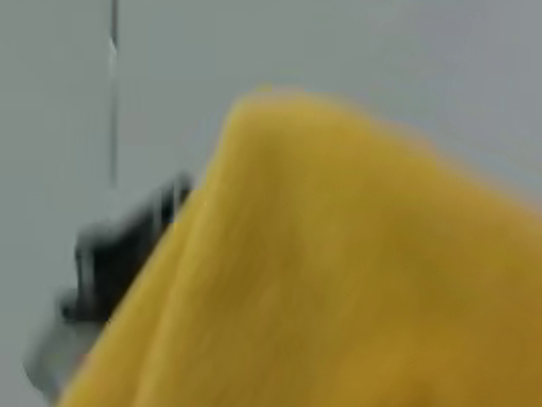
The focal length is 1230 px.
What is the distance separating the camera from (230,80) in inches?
33.14

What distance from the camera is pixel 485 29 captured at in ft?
3.028

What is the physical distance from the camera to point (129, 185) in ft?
2.604

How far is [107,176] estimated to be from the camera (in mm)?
791

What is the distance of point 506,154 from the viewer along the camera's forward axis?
2.908ft

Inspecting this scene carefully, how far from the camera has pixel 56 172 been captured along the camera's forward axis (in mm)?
781

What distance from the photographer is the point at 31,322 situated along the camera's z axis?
0.744 metres

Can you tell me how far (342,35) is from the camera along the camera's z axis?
88.2 cm

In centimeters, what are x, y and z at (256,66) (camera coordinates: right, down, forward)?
(-1.0, -9.5, 85.3)

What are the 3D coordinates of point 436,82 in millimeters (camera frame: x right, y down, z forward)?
(117, -86, 892)
